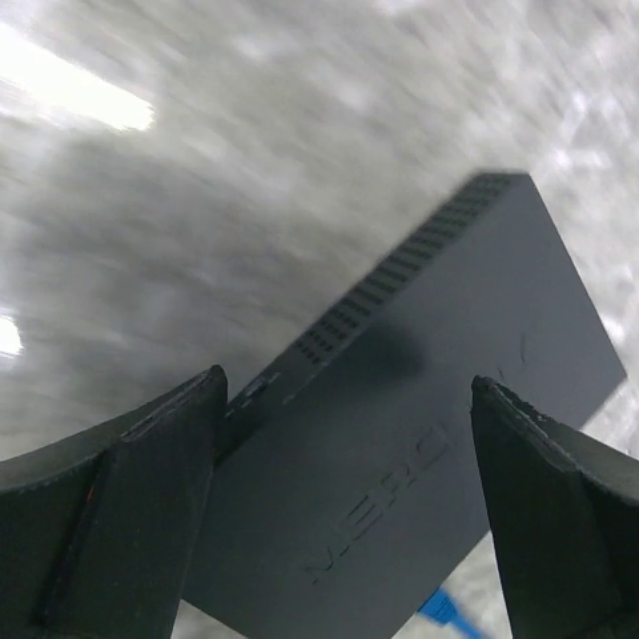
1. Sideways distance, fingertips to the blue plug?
right: 1.4 inches
